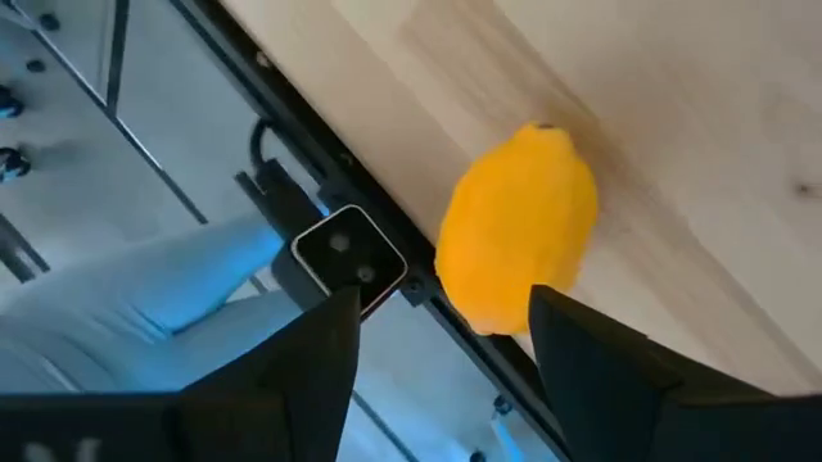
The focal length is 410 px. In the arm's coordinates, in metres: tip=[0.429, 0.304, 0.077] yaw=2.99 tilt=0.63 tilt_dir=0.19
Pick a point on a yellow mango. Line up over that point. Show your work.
Yellow mango: pixel (516, 230)
Spot straight below the gripper: (490, 259)
Offset right in the picture ≈ 0.005 m
Offset up in the picture ≈ 0.011 m
Picture right, in the arm's axes = (cos(yaw), sin(yaw)) = (cos(2.99), sin(2.99)) = (-0.989, 0.151)
Picture up, in the arm's axes = (-sin(yaw), cos(yaw)) = (-0.151, -0.989)
Move = offset right · picture right + offset up · picture up = 0.005 · (-0.989, 0.151) + 0.011 · (-0.151, -0.989) = (-0.007, -0.010) m
Target = tip + move = (0.429, 0.304) + (-0.007, -0.010) = (0.422, 0.294) m
Length of the move = √((-0.007)² + (-0.010)²) = 0.012 m
Lined up before the move (within 0.02 m)? 0.012 < 0.02, so yes
